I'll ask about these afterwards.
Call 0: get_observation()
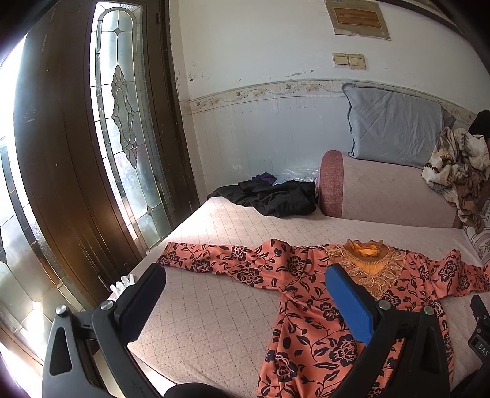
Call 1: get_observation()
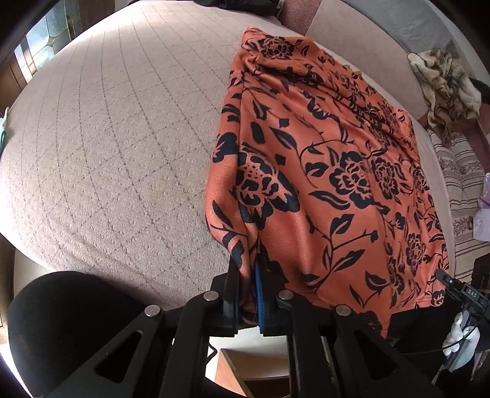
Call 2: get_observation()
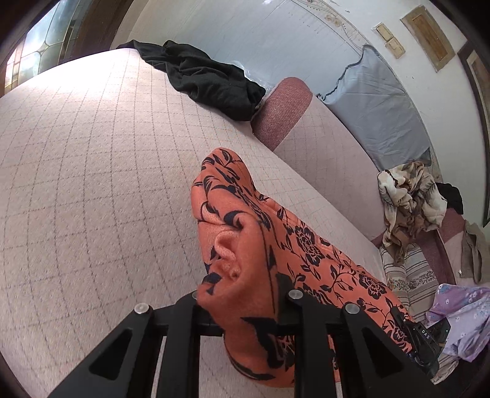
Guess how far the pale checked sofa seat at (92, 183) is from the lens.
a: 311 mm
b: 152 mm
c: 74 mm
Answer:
b: 152 mm
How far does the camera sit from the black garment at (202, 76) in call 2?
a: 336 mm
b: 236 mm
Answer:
a: 336 mm
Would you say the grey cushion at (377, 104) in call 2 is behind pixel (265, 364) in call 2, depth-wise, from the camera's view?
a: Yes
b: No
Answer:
a: Yes
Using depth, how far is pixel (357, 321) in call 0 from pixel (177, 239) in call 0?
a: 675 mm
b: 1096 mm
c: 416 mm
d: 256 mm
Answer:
a: 675 mm
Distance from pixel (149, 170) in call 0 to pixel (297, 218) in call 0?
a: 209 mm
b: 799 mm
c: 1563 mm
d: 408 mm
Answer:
b: 799 mm
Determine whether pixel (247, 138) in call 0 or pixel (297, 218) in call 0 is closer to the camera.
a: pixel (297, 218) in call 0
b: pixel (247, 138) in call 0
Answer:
a: pixel (297, 218) in call 0
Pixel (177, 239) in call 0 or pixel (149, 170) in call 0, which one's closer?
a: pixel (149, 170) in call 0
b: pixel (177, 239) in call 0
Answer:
b: pixel (177, 239) in call 0
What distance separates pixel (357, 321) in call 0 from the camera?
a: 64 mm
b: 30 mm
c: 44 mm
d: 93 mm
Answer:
a: 64 mm
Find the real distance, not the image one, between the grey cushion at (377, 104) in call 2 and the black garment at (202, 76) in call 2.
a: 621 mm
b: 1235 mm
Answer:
a: 621 mm
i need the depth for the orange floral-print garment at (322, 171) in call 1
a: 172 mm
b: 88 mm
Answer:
a: 172 mm
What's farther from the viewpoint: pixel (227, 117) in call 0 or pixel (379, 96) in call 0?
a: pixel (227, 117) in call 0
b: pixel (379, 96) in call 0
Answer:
a: pixel (227, 117) in call 0
